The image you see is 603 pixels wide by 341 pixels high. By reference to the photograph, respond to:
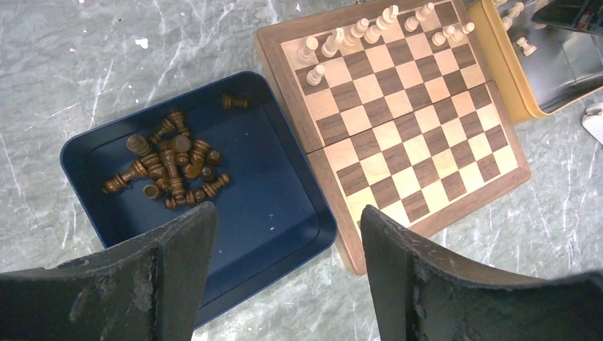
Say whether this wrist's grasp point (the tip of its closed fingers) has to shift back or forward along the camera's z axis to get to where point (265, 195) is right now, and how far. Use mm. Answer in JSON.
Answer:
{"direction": "forward", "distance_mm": 183}

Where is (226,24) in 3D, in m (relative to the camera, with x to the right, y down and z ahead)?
(-0.083, -0.166, 0.341)

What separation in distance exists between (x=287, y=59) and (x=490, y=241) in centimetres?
35.7

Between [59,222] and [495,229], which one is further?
[495,229]

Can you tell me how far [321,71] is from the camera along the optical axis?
0.31 m

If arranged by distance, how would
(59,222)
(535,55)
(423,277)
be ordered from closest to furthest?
(423,277) → (59,222) → (535,55)

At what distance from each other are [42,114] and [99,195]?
0.10 m

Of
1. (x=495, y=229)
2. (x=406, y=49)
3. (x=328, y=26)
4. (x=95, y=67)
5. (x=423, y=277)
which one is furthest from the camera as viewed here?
(x=495, y=229)

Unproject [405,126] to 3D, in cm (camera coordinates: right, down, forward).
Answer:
(12.4, -5.4, 36.3)

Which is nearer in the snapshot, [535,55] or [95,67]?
[95,67]

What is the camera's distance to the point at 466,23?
16.04 inches

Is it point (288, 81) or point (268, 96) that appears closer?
point (268, 96)

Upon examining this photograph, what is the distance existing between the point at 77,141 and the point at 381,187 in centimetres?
29.3

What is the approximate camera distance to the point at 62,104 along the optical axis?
0.29 meters

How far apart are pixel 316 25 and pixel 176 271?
1.051 ft

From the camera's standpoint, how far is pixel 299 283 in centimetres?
33.6

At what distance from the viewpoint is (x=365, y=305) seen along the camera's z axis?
1.166ft

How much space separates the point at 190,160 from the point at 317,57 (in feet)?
0.58

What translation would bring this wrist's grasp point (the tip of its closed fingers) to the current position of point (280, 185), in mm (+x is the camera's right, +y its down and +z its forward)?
(-16, -3, 188)

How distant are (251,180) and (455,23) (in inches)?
13.29

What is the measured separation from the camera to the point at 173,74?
321mm

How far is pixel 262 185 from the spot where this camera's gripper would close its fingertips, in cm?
18.7

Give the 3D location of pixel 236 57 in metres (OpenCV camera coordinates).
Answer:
(-0.072, -0.128, 0.341)

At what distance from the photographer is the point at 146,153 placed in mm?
287

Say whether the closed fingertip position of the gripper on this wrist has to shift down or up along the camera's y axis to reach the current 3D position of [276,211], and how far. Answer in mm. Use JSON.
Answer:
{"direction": "down", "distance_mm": 25}

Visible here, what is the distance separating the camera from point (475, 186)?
1.263 ft

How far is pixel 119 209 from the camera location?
0.956 feet
